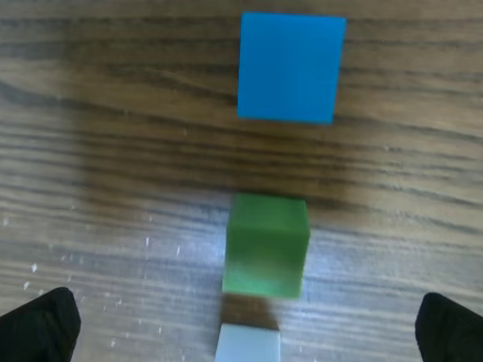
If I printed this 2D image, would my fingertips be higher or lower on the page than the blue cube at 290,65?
lower
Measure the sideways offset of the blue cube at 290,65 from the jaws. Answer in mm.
11 right
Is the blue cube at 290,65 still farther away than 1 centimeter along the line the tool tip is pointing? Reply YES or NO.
YES
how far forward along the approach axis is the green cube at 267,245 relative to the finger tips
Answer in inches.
0.7
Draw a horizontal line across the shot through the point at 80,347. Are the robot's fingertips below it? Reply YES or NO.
NO
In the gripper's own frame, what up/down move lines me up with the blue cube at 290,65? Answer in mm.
61 up
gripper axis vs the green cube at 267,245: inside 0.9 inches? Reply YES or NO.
YES
